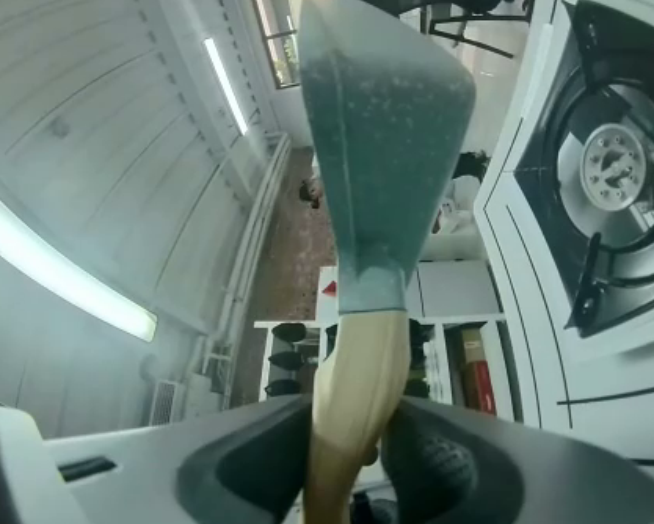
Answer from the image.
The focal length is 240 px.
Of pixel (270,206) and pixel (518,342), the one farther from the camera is pixel (270,206).
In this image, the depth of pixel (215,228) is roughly 260 cm.
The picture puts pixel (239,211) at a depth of 313 cm.
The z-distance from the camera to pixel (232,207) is 298 cm.
